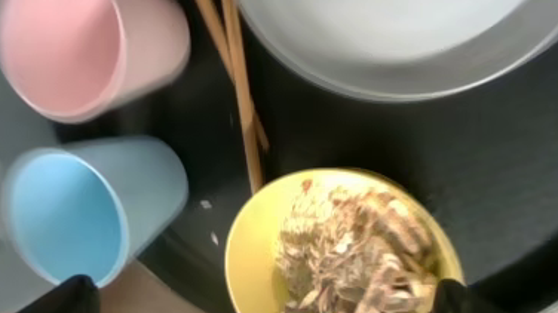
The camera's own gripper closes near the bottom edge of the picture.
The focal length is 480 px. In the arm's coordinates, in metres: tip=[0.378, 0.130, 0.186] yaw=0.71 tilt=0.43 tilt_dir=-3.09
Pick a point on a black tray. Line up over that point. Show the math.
Black tray: pixel (548, 159)
Where the gripper would land: (378, 137)
Offset right in the picture ≈ 0.083 m
Offset up in the picture ≈ -0.006 m
Picture right, in the arm's axes = (cos(yaw), sin(yaw)) = (cos(0.71), sin(0.71)) = (0.758, 0.652)
Picture up, in the arm's axes = (-sin(yaw), cos(yaw)) = (-0.652, 0.758)
Move = offset right × picture right + offset up × picture up = 0.083 × (0.758, 0.652) + (-0.006) × (-0.652, 0.758) = (0.067, 0.050) m
New position = tip + move = (0.378, 0.130) + (0.067, 0.050) = (0.445, 0.180) m
Distance to move = √(0.067² + 0.050²) = 0.084 m
Lined up to begin with (within 0.02 m)? 0.084 ≥ 0.02, so no
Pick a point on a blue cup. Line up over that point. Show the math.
Blue cup: pixel (92, 193)
Where the gripper would land: (378, 137)
Offset right in the picture ≈ -0.159 m
Offset up in the picture ≈ -0.038 m
Picture right, in the arm's axes = (cos(yaw), sin(yaw)) = (cos(0.71), sin(0.71)) = (0.758, 0.652)
Picture up, in the arm's axes = (-sin(yaw), cos(yaw)) = (-0.652, 0.758)
Move = offset right × picture right + offset up × picture up = -0.159 × (0.758, 0.652) + (-0.038) × (-0.652, 0.758) = (-0.096, -0.132) m
New position = tip + move = (0.378, 0.130) + (-0.096, -0.132) = (0.282, -0.002) m
Distance to move = √((-0.096)² + (-0.132)²) = 0.163 m
Lined up to begin with (within 0.02 m)? 0.163 ≥ 0.02, so no
